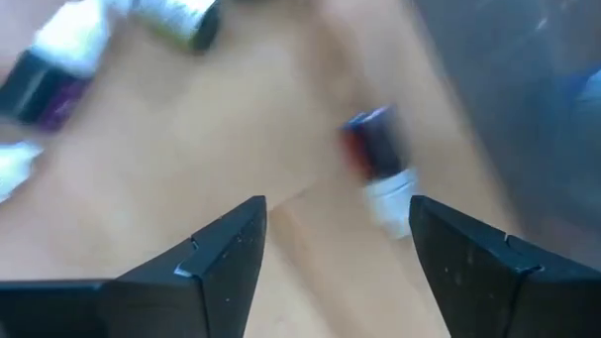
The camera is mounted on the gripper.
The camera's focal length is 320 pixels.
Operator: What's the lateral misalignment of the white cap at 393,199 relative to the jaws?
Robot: right by 19 millimetres
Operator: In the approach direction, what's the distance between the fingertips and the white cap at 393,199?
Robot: 14 millimetres
